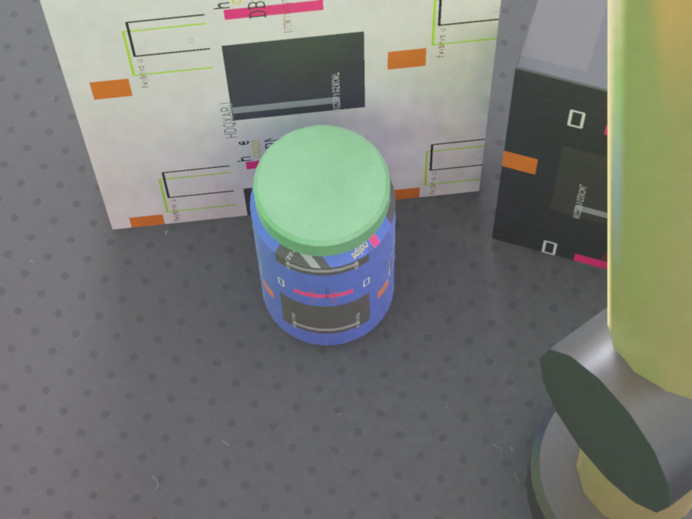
[INFO] which farther the point at (x=658, y=414) or the point at (x=514, y=151): The point at (x=514, y=151)
[INFO] which farther the point at (x=557, y=332) or the point at (x=668, y=506): The point at (x=557, y=332)
[INFO] the jar located at (x=324, y=233) to the point at (x=349, y=205) dist: 19 mm
[INFO] direct distance the point at (x=224, y=130)–the point at (x=188, y=130): 18 mm
[INFO] estimated 3D distance, the point at (x=658, y=414) to the point at (x=557, y=332): 230 mm
[INFO] estimated 3D distance, the point at (x=514, y=151) to the point at (x=668, y=506): 212 mm
